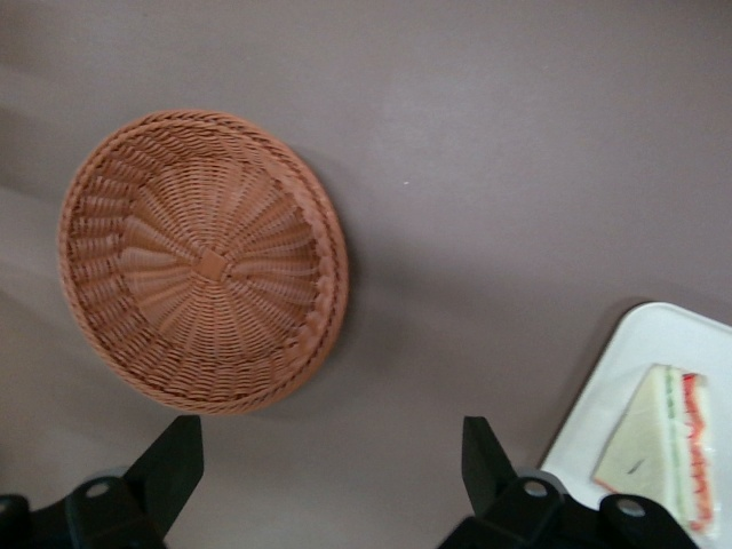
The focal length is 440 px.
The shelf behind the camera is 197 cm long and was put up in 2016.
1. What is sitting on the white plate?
A sandwich wedge
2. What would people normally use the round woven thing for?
Holding bread or fruit
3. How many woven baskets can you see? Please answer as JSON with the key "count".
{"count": 1}
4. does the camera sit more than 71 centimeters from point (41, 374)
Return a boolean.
false
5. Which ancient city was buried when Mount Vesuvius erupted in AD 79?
Pompeii was buried by the eruption of Mount Vesuvius in AD 79.
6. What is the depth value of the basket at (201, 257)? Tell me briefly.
The basket at (201, 257) lies at roughly 45.9 centimeters from the camera.
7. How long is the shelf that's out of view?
197 cm
